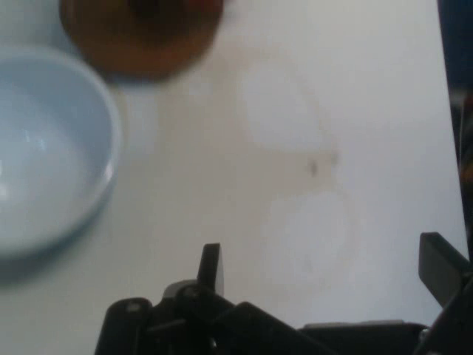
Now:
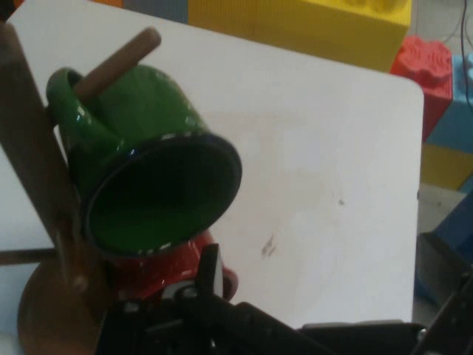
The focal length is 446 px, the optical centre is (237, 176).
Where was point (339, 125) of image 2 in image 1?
out of view
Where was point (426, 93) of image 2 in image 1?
out of view
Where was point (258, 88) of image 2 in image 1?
out of view
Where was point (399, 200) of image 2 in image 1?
out of view
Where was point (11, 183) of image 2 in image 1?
out of view
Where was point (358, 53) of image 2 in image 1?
out of view
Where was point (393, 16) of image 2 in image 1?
out of view
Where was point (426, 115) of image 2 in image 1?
out of view
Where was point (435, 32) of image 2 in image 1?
out of view
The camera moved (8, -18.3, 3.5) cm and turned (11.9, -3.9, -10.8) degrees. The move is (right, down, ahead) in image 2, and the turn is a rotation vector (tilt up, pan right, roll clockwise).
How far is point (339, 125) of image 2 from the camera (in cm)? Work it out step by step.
Match in image 1: out of view, so can't triangulate
Depth by eye ≈ 58.1 cm
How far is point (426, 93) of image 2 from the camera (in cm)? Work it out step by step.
Match in image 1: out of view, so can't triangulate
Depth by eye ≈ 98.6 cm
